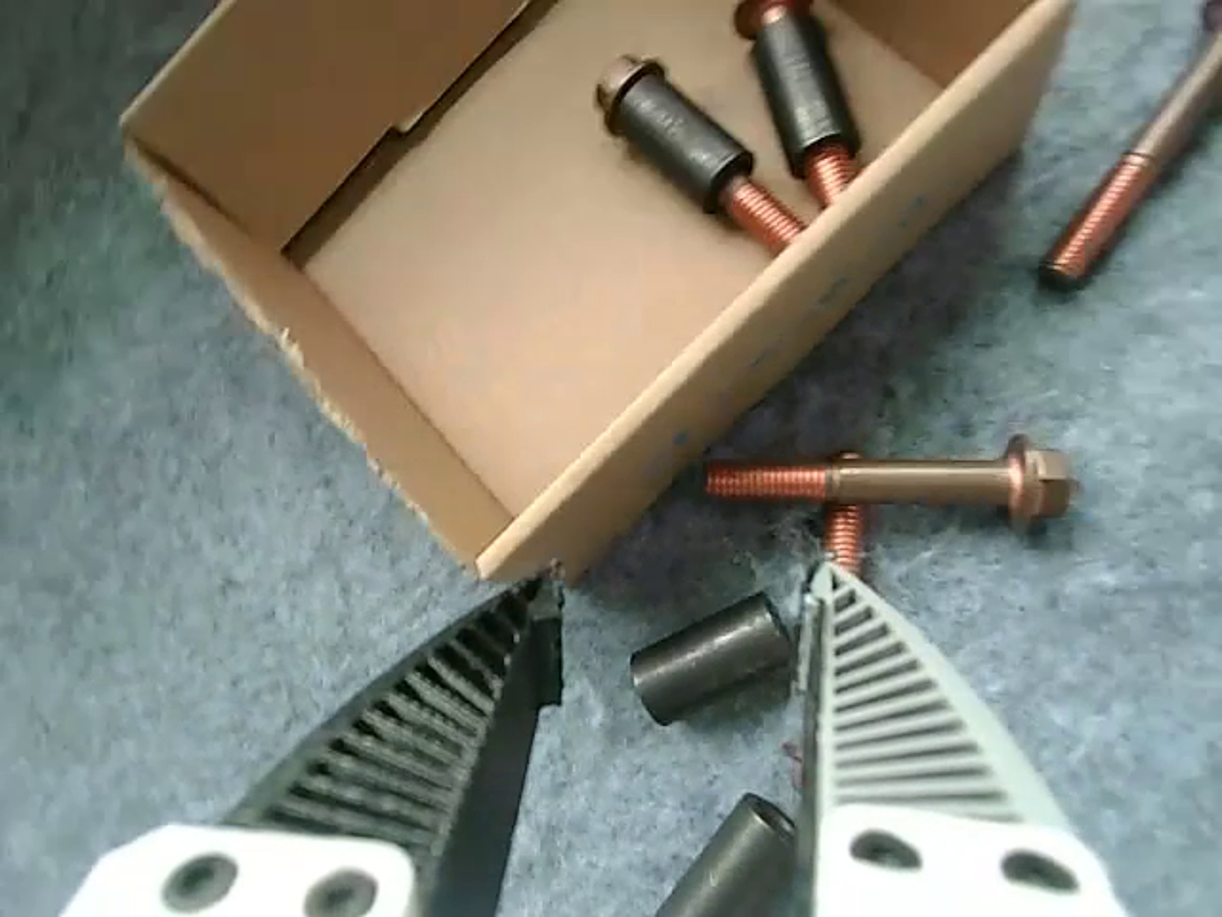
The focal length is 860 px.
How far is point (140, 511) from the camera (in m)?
0.262
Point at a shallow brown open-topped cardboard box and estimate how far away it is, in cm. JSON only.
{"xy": [764, 363], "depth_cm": 18.9}
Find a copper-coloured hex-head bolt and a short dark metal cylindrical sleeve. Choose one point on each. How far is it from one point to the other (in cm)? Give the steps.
Copper-coloured hex-head bolt: at (888, 478), depth ~ 18.7 cm
Short dark metal cylindrical sleeve: at (711, 658), depth ~ 18.8 cm
Offset in the image plane ~ 5.5 cm
Depth offset = 18.8 - 18.7 = 0.1 cm
Distance = sqrt(offset in the image plane**2 + depth offset**2) = sqrt(5.5**2 + 0.1**2) = 5.5 cm
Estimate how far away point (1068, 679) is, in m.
0.181
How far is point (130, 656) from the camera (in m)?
0.255
